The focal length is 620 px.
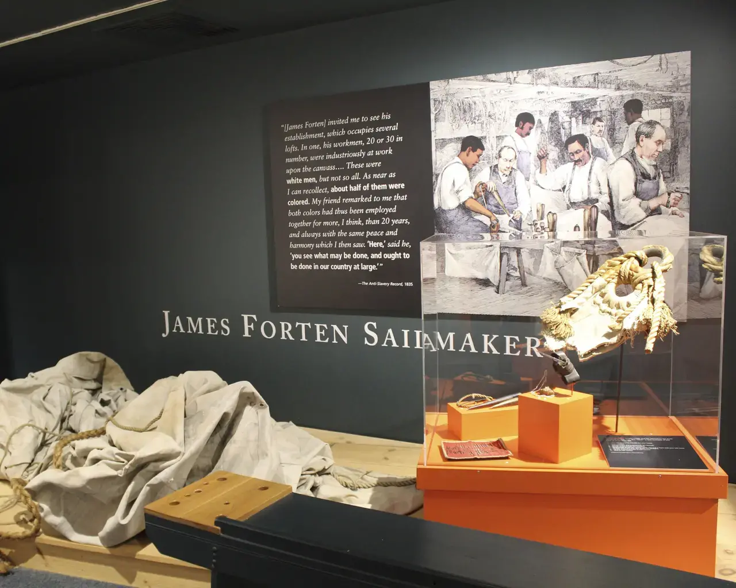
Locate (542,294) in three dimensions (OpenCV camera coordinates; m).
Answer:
(0.64, 0.00, 2.26)

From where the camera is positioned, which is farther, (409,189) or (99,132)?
(99,132)

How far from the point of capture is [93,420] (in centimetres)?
270

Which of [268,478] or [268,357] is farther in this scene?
[268,357]

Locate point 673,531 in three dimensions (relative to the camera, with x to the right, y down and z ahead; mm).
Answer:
(925, 721, 1874)

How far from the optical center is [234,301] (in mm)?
3588

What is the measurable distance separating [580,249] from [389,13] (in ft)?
5.16

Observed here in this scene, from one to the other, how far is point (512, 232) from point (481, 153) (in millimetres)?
388

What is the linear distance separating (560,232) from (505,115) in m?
0.58

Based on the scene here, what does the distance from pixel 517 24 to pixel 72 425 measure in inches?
104

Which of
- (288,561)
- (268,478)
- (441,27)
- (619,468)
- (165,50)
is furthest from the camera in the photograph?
(165,50)

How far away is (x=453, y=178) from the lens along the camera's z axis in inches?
114

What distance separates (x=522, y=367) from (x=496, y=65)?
4.61 ft

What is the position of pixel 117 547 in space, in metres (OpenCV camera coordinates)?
(-0.85, 0.86, 2.10)

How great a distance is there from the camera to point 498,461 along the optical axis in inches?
78.7

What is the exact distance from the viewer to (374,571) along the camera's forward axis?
2.29ft

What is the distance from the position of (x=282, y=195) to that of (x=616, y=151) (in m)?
1.67

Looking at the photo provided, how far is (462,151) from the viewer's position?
286 centimetres

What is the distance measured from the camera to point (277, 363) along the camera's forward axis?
11.5 feet

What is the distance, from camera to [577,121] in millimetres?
2645

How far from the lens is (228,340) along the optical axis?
3643 millimetres

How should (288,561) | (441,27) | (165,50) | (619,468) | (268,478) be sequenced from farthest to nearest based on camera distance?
(165,50) > (441,27) > (268,478) > (619,468) > (288,561)
